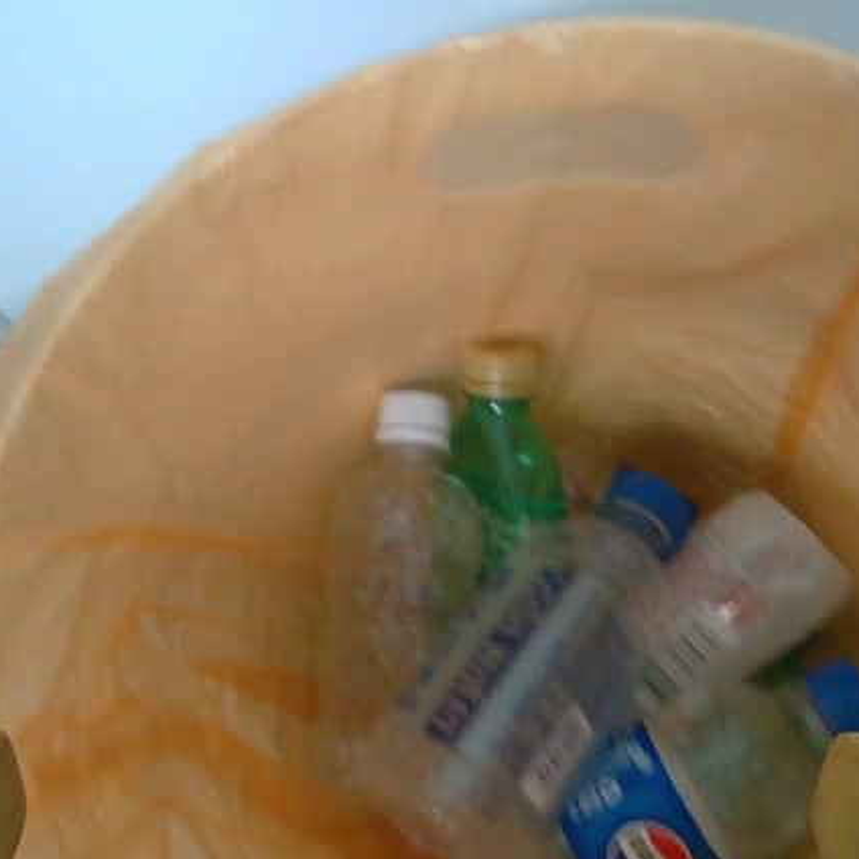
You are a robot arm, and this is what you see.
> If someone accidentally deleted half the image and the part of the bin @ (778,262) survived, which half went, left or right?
Left
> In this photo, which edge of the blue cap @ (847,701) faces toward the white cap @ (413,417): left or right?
Left
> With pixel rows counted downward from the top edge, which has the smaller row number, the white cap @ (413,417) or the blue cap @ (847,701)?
The white cap
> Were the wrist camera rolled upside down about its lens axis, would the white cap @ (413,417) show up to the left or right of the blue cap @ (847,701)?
Right
